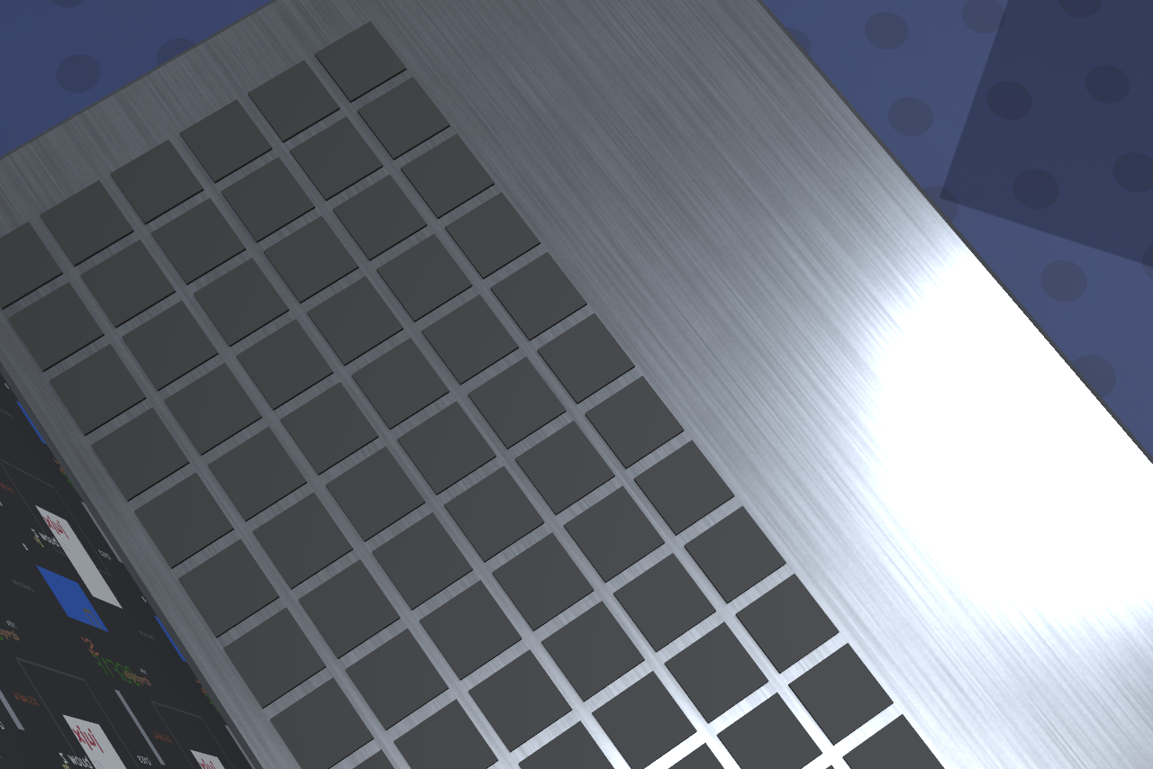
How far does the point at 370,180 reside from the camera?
0.501 m

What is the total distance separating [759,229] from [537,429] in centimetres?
7.2

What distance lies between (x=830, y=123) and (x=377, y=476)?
13.8 cm

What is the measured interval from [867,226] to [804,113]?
33mm

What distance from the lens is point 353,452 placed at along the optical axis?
0.475 m

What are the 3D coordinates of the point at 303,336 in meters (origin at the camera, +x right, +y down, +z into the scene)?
(-0.062, -0.011, 0.485)

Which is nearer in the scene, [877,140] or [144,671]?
[144,671]

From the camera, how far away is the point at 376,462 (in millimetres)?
473

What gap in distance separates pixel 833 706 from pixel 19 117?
9.61 inches

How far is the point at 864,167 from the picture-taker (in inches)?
19.76

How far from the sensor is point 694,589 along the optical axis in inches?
18.18

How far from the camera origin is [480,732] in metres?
0.451

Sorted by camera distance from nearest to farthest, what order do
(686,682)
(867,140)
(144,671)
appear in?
(144,671)
(686,682)
(867,140)

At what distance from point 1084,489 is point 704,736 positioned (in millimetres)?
102

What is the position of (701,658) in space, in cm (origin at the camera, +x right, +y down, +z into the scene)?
(2.7, 5.9, 45.6)

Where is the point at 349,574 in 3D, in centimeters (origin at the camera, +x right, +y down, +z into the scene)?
(-4.9, 4.1, 46.3)

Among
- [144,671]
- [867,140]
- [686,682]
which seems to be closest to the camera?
[144,671]

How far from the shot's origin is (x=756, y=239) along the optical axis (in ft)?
1.624

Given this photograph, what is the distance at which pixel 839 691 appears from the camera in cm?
45.3

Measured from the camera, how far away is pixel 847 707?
1.482 ft

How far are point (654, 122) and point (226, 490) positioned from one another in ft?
0.440

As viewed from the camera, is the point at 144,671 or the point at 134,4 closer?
the point at 144,671

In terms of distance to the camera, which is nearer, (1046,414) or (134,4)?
(1046,414)
